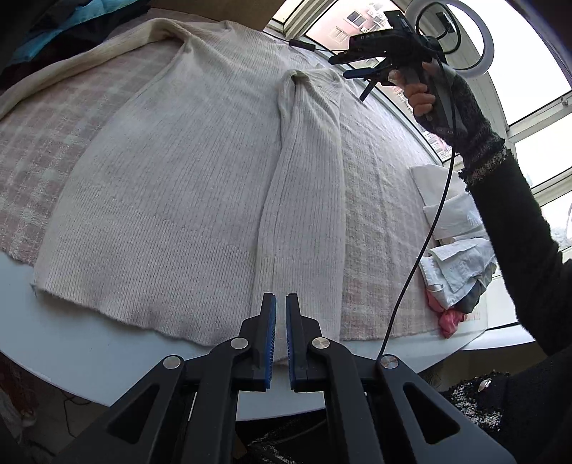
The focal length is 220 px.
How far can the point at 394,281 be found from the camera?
0.880 ft

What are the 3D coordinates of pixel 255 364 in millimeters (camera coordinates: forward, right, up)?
(69, -10, -44)

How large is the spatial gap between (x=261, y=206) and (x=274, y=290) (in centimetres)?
6.9

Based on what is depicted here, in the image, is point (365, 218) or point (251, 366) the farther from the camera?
point (365, 218)

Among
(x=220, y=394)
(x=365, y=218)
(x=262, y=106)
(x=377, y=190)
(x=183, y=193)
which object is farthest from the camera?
(x=377, y=190)

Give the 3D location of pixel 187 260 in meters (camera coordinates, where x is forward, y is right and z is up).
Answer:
(0.138, -0.064, -0.012)

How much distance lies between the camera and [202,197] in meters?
0.156

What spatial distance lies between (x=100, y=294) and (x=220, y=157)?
14.2 cm

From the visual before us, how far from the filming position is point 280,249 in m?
0.174

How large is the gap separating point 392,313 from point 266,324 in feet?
0.732

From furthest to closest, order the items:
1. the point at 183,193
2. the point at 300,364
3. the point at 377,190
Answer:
the point at 377,190 > the point at 183,193 > the point at 300,364

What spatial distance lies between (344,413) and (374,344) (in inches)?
8.19

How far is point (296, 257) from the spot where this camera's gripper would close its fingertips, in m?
0.054

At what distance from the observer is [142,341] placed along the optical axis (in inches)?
4.23

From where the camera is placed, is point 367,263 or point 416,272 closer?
point 367,263

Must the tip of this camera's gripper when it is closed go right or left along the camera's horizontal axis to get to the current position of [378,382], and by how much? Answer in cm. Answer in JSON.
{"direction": "right", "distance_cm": 3.2}

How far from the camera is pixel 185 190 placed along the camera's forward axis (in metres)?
0.150

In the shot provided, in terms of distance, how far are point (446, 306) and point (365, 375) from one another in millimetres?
364

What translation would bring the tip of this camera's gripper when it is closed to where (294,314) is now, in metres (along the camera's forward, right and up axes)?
(-0.033, 0.006, 0.001)

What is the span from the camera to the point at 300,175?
0.209m

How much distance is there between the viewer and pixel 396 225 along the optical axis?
31.7 centimetres

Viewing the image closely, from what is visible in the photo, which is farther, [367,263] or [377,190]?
[377,190]

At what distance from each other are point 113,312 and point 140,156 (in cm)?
11.6

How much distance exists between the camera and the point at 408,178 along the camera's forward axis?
0.430 meters

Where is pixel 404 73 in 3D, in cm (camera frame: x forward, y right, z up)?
(19.0, 15.9, 22.0)

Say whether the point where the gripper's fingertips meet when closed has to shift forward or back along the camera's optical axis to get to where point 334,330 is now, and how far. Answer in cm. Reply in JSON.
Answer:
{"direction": "forward", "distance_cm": 4.4}

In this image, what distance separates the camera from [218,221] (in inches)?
6.19
